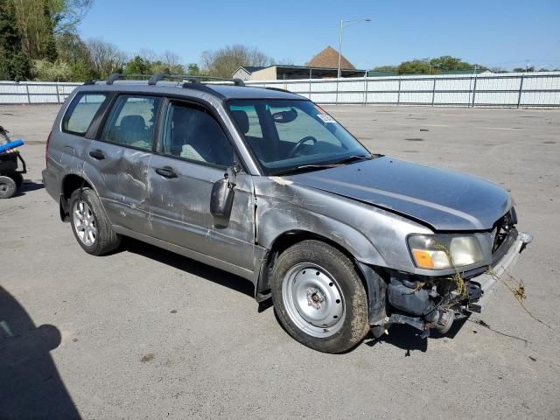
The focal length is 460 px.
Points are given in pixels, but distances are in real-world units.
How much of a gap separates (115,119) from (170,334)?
2.37m

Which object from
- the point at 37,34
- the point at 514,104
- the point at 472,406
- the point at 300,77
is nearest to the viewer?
the point at 472,406

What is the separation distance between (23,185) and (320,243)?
25.3ft

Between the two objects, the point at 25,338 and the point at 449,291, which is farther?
the point at 25,338

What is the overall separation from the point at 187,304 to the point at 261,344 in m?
0.92

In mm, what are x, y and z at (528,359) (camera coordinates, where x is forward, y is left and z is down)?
(3240, -1739, 1042)

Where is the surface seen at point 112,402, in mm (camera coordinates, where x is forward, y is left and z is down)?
(2818, 1018, 1167)

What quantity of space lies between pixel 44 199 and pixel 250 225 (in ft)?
19.1

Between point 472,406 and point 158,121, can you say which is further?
point 158,121

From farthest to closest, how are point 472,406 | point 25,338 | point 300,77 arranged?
point 300,77, point 25,338, point 472,406

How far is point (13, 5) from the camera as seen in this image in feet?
156

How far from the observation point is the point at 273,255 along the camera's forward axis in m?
3.55

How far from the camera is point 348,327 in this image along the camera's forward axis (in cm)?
312

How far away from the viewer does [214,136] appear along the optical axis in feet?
12.7

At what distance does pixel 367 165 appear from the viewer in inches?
157

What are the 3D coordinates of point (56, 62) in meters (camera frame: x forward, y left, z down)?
(48.38, 23.31, -15.37)

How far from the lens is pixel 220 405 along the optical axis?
9.14 feet

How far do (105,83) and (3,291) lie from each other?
93.6 inches

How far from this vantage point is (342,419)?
2662 mm

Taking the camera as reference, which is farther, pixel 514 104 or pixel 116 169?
pixel 514 104

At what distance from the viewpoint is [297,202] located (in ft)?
10.6

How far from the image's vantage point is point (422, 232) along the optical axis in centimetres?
280

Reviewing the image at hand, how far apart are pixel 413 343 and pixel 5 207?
21.8ft
